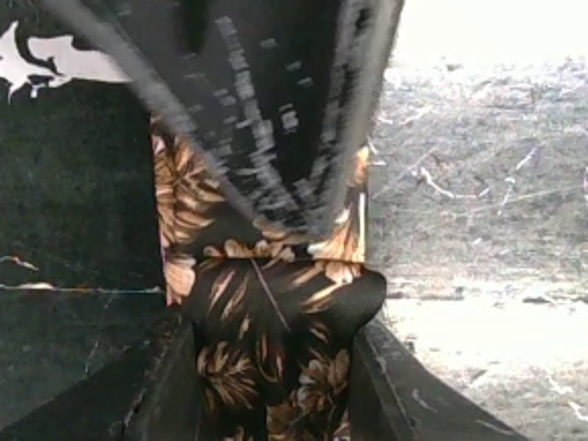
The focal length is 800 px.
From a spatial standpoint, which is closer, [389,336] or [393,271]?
[389,336]

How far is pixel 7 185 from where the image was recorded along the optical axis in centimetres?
14.7

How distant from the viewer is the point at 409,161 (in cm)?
15.0

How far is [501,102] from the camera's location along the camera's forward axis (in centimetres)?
14.9

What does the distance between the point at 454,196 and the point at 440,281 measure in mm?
17

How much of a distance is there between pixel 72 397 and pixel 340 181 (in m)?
0.04

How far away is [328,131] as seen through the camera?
10.1 centimetres

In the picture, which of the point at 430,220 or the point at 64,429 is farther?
the point at 430,220

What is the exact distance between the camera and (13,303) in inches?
5.99

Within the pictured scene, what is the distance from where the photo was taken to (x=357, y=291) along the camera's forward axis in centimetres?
13.1

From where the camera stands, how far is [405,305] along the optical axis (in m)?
0.16

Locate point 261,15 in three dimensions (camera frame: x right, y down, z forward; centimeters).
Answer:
(-0.4, -2.4, 9.3)

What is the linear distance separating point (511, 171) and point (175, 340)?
0.238 feet

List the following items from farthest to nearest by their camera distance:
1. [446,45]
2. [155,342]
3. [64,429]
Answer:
[446,45], [155,342], [64,429]

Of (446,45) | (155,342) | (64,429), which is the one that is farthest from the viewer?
(446,45)

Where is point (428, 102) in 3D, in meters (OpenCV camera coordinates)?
(0.025, -0.022, 0.148)

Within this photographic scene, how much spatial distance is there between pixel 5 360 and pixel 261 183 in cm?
7.4

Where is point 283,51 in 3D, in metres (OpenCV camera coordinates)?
(-0.001, -0.020, 0.095)

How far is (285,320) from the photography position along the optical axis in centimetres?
12.8

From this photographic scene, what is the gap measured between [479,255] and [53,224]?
0.08m

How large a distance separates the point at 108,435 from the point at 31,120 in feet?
0.26

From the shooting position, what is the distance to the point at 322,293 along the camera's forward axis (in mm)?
129

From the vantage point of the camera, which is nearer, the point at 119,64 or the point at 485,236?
the point at 119,64
